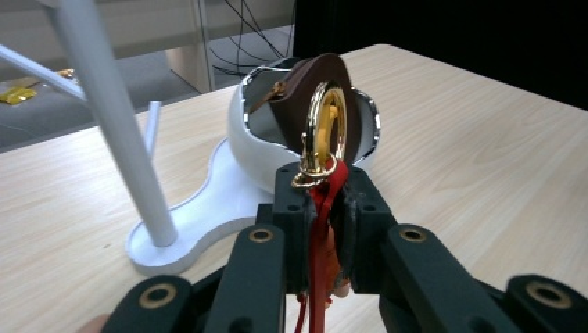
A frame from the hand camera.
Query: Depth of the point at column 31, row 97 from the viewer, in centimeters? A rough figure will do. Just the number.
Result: 170
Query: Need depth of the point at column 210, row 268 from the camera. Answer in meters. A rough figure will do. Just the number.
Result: 0.24
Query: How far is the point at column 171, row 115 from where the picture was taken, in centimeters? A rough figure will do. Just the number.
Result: 41
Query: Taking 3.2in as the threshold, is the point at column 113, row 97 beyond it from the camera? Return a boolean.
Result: true
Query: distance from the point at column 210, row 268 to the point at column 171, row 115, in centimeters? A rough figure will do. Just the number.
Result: 25
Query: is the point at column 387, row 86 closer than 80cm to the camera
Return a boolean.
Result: true
